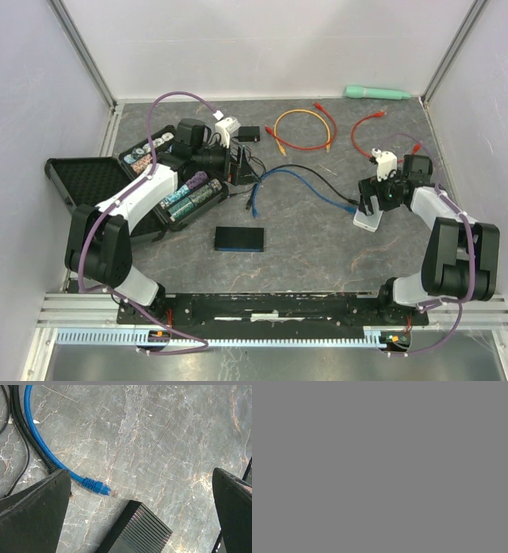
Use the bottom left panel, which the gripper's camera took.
[request] What forward distance along the gripper's pointing direction separates the fingertips from the flat black box at (x=131, y=541)? Answer in a sentence.
[reply] The flat black box at (x=131, y=541) is 1.5 cm ahead.
[request] how far is the flat black box at (x=131, y=541) off the gripper centerline, left or right? Tell me briefly.
[reply] Maybe 1.2 cm left.
